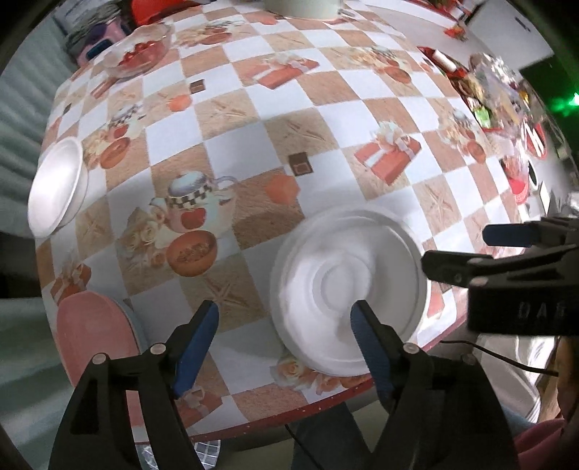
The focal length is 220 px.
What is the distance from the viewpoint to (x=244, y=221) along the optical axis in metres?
0.189

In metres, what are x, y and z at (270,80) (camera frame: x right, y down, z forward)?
(-0.019, -0.187, 0.204)

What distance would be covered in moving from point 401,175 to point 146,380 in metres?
0.256

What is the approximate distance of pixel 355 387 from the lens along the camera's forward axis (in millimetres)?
175

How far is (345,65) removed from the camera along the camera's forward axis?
216 mm

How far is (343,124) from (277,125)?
0.070 meters

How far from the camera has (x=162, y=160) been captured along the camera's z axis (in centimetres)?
18.8

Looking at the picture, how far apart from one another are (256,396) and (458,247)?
265mm

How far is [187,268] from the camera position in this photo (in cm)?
18.1

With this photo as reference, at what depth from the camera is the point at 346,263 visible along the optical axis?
174 millimetres

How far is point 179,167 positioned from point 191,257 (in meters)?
0.089

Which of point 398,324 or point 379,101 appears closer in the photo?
point 398,324

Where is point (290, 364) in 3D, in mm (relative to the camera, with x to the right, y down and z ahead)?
(2, 107, 176)

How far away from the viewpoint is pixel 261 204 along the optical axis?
7.55 inches

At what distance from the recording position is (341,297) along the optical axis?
17.4cm

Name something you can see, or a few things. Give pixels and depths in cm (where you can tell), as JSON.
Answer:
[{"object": "white bowl", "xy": [57, 186]}, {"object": "table", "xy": [253, 119], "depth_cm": 19.8}, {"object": "pink plate", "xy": [93, 333]}, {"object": "glass bowl", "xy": [139, 50]}, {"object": "white plate", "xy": [347, 285], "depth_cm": 17.4}]
